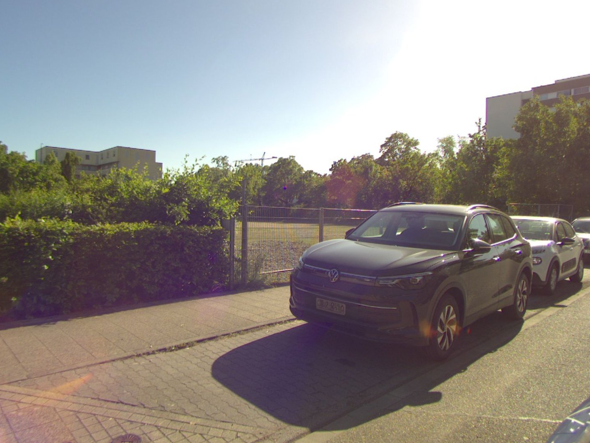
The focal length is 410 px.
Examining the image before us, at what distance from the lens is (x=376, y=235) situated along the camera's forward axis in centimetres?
590

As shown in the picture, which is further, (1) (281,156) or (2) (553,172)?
(1) (281,156)

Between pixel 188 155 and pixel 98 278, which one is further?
pixel 188 155

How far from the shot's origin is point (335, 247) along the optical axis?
514cm

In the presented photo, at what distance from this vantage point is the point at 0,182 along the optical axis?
51.6 meters

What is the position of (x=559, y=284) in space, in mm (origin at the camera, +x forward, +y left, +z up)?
(8700, -5139, -1177)

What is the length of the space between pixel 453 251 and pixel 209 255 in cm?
401

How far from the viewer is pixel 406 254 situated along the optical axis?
4.51 metres

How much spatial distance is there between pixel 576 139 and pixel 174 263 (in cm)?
2814

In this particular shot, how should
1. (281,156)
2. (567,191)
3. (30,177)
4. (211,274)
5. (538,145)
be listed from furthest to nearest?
(281,156) > (30,177) > (538,145) > (567,191) > (211,274)

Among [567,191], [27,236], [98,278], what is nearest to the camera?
[27,236]

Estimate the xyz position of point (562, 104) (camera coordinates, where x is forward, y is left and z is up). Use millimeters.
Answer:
(27972, -16824, 7124)

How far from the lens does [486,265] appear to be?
17.2ft

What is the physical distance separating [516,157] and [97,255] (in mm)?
27994

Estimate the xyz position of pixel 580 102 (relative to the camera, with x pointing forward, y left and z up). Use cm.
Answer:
(3054, -1950, 788)

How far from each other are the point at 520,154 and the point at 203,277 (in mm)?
26090

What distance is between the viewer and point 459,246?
5.00m

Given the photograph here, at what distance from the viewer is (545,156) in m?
26.4

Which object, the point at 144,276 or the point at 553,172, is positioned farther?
the point at 553,172

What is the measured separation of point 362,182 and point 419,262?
55080 mm

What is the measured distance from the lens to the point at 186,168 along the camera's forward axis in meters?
8.01

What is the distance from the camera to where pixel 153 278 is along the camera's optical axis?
6.27 meters

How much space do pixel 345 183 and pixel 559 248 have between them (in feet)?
203
